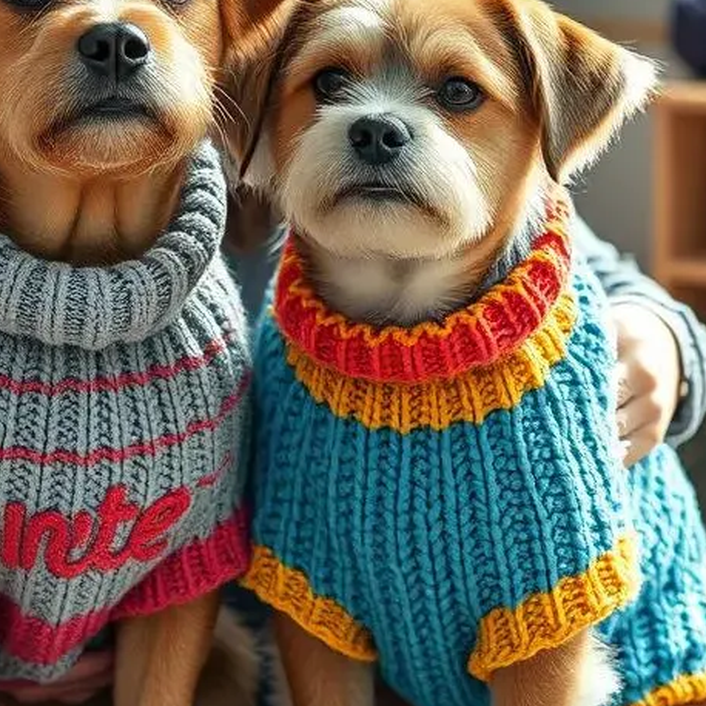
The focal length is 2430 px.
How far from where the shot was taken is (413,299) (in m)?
1.66

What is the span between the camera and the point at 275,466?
1.70 meters

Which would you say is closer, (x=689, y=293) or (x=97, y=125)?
(x=97, y=125)

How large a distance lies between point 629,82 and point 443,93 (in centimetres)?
14

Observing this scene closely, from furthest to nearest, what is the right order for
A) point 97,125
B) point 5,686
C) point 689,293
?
point 689,293, point 5,686, point 97,125

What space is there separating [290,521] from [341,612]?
7 cm

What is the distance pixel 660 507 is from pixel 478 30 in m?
0.41

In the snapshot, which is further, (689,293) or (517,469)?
(689,293)

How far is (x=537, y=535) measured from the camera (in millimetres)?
1650

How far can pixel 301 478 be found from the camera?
5.52ft

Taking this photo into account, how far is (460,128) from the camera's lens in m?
1.61

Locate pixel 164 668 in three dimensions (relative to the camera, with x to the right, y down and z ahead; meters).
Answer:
(-0.13, 0.22, 1.71)

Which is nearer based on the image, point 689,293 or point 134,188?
point 134,188

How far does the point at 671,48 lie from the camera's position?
11.5ft

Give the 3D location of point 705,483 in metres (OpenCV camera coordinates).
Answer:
(0.46, 0.17, 3.21)

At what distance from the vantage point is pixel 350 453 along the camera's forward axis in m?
1.66

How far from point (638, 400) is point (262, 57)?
1.26ft

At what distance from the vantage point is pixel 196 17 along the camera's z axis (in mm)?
1608

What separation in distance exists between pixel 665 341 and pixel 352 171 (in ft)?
1.39

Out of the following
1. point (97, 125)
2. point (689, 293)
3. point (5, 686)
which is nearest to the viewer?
point (97, 125)

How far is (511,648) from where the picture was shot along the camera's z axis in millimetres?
1652

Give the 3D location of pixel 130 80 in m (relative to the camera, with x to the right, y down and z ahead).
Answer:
(-0.14, -0.17, 1.53)

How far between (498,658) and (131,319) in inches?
13.4
